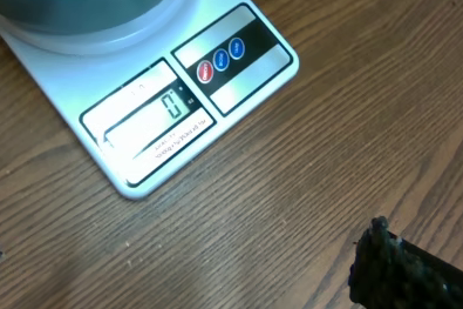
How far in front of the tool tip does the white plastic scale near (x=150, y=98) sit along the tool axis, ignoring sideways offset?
Close to 0.148 m.
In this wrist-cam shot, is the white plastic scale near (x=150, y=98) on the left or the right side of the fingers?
Left, no doubt.
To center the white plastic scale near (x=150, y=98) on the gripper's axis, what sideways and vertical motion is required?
Move the gripper 0.019 m left and 0.027 m down.
